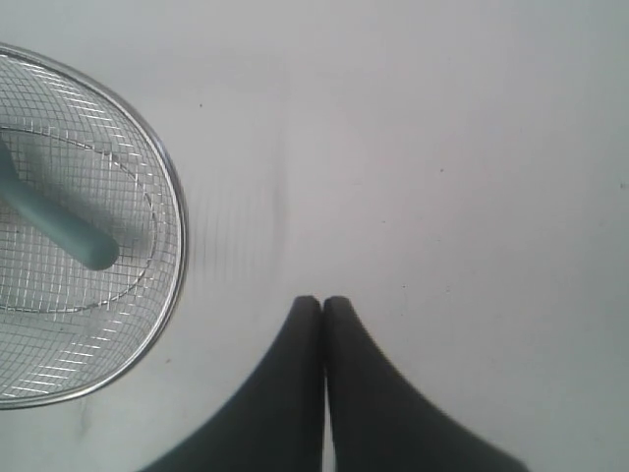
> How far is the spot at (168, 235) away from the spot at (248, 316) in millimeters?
77 mm.
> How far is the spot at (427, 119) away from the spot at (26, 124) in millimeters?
268 mm.
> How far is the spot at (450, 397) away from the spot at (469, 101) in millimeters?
185 mm.
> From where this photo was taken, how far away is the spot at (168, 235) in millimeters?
328 mm.
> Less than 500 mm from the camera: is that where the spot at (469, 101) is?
Yes.
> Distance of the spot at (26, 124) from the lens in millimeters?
333 mm.
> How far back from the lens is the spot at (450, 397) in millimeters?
307 mm.
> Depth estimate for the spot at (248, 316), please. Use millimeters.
324 mm.
